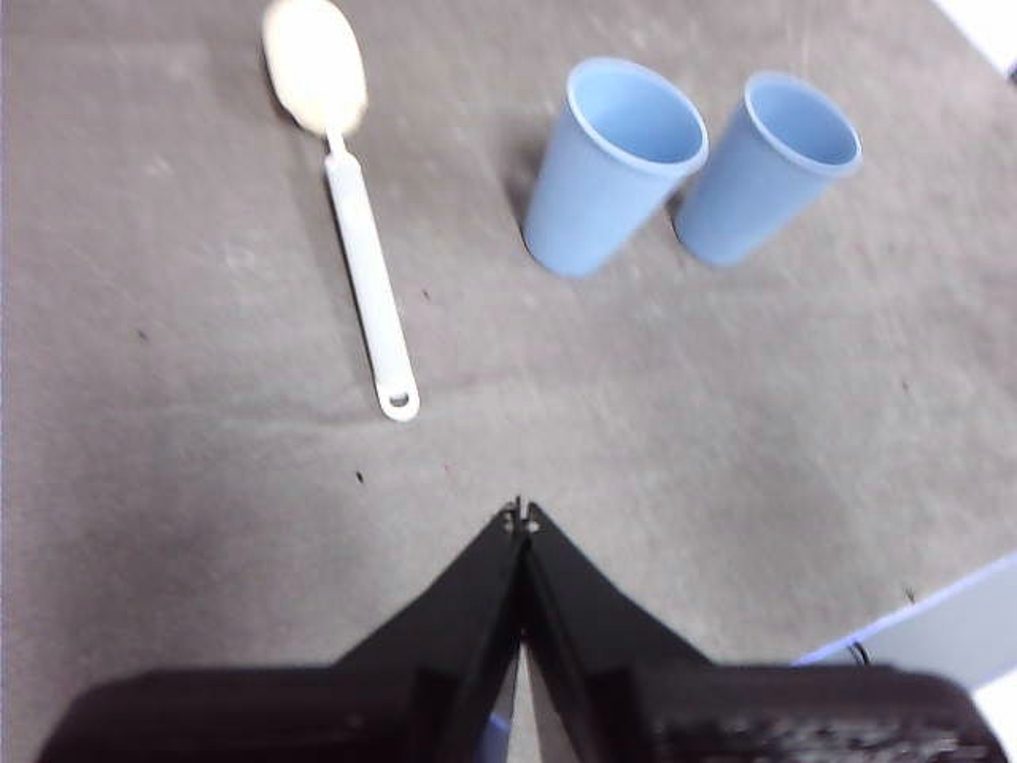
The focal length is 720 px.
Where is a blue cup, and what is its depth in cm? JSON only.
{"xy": [760, 186], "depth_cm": 43.2}
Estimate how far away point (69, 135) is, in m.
0.383
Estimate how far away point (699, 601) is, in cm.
36.9
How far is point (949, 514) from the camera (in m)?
0.463
